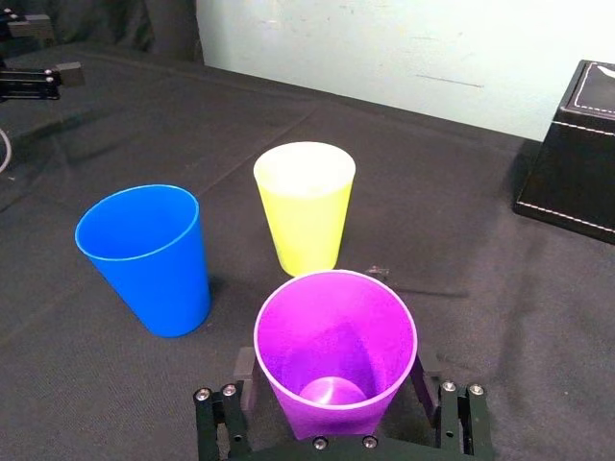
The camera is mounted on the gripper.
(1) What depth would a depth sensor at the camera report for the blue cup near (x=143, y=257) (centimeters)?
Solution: 18.1 cm, roughly.
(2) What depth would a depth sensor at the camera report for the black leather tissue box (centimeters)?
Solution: 27.5 cm, roughly.
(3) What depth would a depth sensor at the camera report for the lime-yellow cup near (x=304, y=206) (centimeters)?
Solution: 22.0 cm, roughly.
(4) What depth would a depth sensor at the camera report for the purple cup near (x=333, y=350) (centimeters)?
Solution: 19.0 cm, roughly.
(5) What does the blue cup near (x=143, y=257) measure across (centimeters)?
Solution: That'd be about 5.9 cm.
